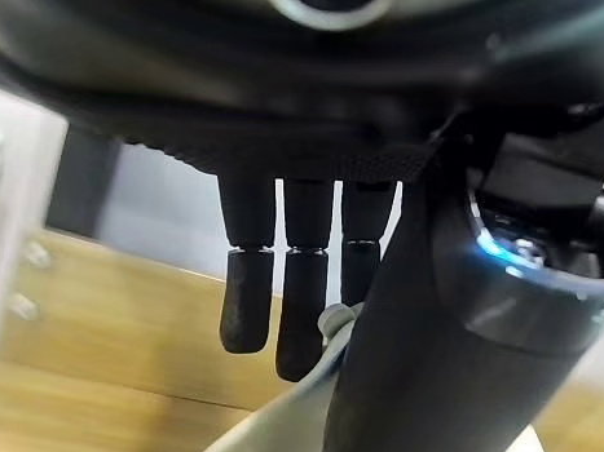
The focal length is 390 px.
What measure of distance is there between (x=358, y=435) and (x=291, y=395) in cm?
4.0

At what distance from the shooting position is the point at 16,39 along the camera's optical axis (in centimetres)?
5.5

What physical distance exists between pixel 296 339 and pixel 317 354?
0.034ft

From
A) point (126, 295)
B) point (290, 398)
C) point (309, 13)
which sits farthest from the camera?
point (126, 295)

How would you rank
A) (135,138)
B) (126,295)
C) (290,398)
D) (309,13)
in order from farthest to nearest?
(126,295) → (290,398) → (135,138) → (309,13)

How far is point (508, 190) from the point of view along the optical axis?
2.19 inches

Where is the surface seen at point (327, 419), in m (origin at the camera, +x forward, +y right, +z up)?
(0.091, 0.006, -0.046)

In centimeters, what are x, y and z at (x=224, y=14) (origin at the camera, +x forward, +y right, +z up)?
(5.0, -0.9, 2.5)

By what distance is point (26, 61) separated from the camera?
2.29 inches

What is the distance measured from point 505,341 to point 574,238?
0.021 meters

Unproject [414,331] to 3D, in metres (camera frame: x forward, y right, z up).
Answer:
(0.061, 0.018, -0.017)

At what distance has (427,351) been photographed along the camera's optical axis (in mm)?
61

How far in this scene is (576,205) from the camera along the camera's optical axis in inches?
2.23

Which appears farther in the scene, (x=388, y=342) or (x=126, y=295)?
(x=126, y=295)

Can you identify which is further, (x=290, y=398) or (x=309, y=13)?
(x=290, y=398)

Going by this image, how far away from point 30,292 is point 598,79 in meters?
0.343

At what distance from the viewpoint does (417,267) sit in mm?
60

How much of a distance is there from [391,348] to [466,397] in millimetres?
15

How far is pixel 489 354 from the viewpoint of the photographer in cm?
5.6

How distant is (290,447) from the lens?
0.119 m

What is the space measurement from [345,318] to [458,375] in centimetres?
6.0

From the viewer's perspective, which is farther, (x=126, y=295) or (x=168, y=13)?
(x=126, y=295)

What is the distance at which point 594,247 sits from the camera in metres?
0.057
